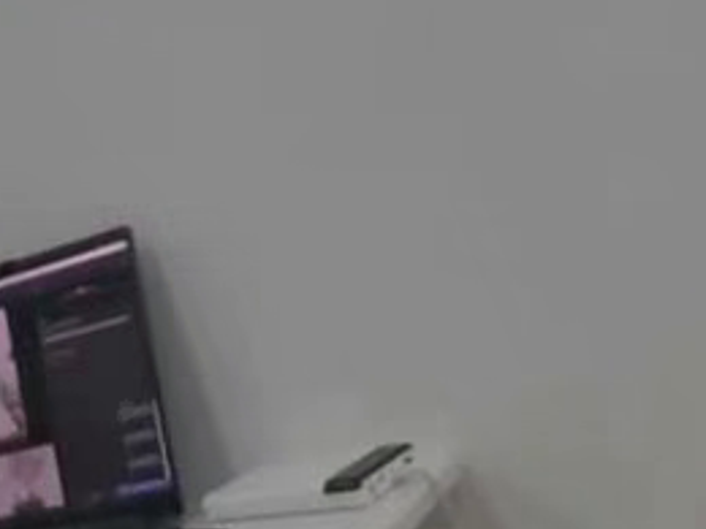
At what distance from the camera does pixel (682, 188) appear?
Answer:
Depth: 0.617 m.
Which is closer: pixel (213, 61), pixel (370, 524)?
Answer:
Pixel (370, 524) sits closer.
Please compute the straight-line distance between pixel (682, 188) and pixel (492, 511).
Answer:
It's about 0.300 m.
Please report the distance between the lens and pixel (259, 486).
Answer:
Close to 0.731 m.
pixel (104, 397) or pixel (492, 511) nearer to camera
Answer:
Pixel (492, 511) is nearer the lens.
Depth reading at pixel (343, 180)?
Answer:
Roughly 0.742 m.
